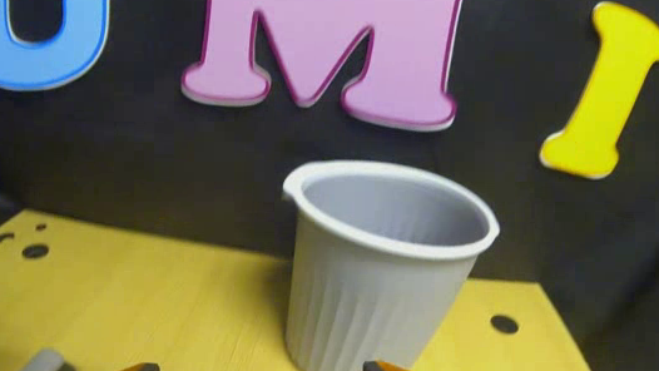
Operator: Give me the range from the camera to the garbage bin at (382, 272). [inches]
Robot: Roughly 13.2 inches.
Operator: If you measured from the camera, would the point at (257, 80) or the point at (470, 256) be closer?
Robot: Should be the point at (470, 256).
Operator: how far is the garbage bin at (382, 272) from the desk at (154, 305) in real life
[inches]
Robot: The distance is about 13.8 inches.
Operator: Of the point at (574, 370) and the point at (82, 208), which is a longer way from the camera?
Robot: The point at (82, 208), by depth.
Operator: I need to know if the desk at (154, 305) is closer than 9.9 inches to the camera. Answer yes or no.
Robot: no
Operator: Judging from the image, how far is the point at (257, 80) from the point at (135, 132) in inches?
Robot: My estimate is 8.1 inches.
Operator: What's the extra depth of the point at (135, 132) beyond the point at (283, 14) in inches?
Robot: About 3.5 inches further away.
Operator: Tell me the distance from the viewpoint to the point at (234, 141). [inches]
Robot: Looks like 21.4 inches.
